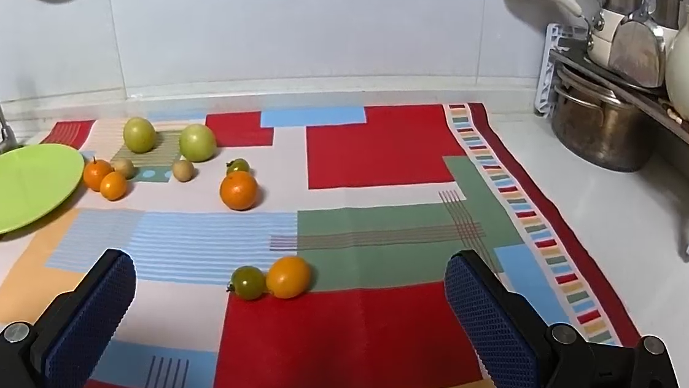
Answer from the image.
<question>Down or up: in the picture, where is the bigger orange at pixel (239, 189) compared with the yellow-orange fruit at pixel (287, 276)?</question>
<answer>up</answer>
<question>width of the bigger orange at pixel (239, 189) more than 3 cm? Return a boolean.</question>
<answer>True</answer>
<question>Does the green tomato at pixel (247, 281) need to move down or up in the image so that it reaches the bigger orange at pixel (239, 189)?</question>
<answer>up</answer>
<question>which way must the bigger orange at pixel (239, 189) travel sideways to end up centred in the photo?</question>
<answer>right</answer>
